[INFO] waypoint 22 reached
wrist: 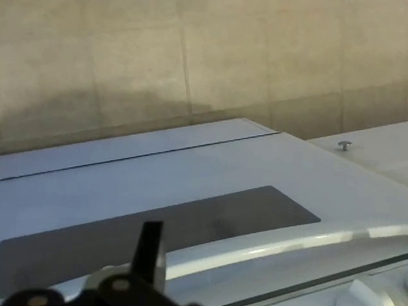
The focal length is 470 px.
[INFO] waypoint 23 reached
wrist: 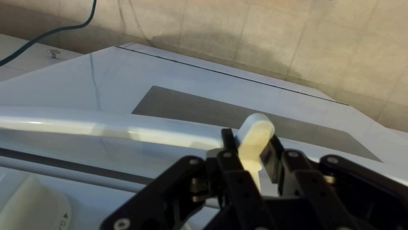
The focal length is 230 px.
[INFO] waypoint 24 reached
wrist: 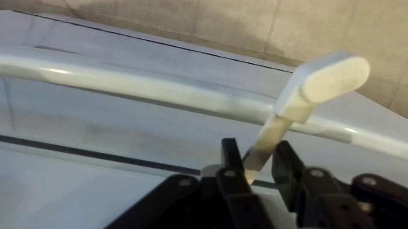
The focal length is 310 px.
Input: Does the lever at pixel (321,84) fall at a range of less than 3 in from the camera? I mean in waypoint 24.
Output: nope
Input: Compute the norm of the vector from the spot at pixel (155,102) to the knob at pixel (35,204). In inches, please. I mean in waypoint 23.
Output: 9.6
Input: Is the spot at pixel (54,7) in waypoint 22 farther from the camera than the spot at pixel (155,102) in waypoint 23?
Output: yep
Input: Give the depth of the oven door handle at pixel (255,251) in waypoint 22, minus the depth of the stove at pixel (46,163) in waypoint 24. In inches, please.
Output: 11.0
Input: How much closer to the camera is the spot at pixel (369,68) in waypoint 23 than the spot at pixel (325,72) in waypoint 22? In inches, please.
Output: 14.6
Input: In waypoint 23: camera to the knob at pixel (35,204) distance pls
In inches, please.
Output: 5.1
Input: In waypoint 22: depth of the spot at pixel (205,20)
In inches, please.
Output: 46.2
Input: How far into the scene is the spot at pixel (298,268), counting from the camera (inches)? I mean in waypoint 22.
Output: 18.9
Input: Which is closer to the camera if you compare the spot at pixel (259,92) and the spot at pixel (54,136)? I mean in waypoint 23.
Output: spot at pixel (54,136)
